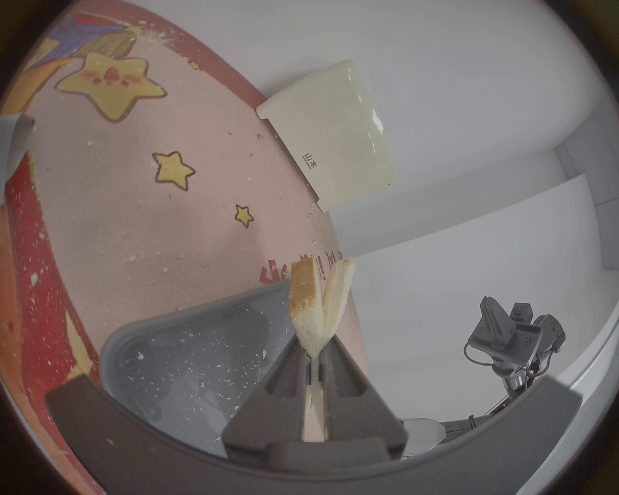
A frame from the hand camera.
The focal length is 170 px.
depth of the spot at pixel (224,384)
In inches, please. 2.7 in.
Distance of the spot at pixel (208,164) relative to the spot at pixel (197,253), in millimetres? 63 mm.
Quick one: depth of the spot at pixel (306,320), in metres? 0.067 m.
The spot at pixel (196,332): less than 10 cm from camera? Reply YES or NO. YES.
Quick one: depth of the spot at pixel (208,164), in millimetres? 97 mm.
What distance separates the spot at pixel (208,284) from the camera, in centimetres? 8.1 cm.
